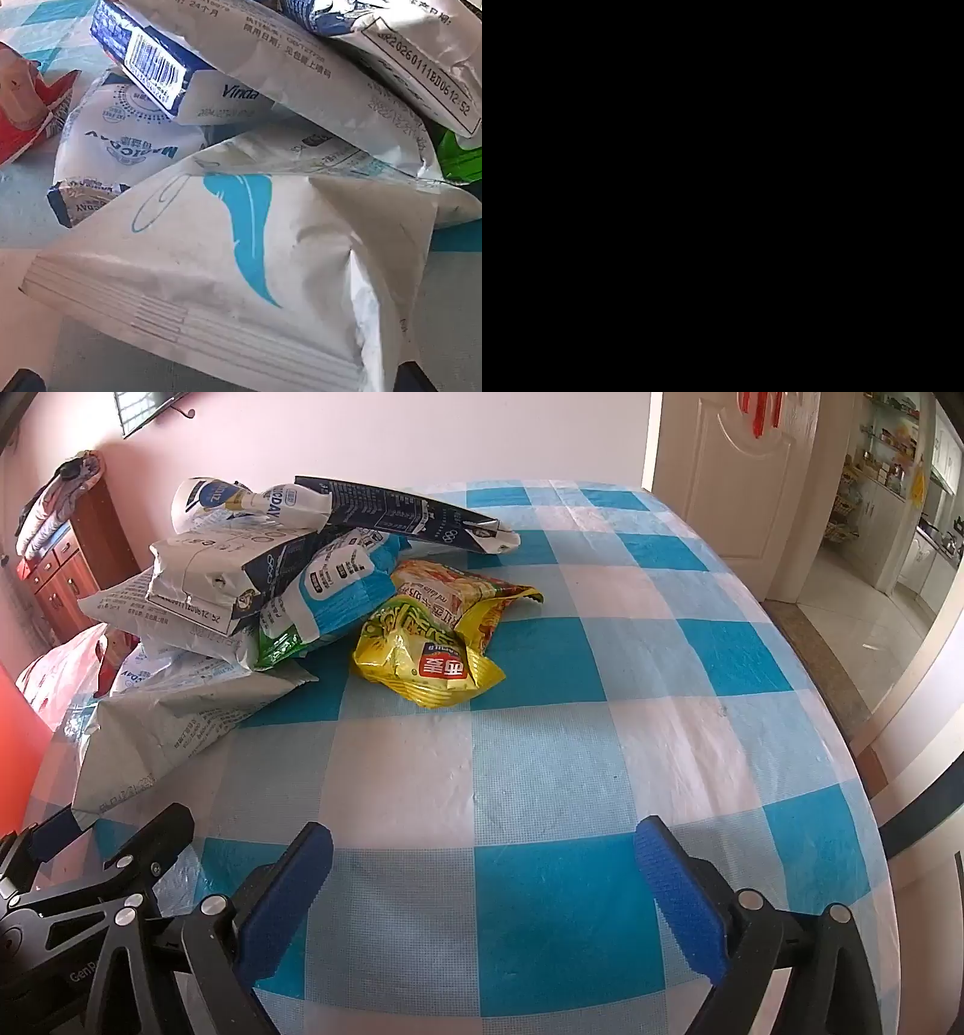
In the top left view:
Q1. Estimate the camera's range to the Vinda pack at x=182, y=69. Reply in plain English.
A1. It's roughly 13.4 cm from the lens.

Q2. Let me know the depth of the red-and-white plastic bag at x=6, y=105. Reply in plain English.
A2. Somewhere near 15.8 cm.

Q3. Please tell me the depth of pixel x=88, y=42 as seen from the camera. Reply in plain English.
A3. It's roughly 25.8 cm from the lens.

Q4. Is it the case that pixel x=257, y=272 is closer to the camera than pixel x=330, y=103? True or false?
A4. True

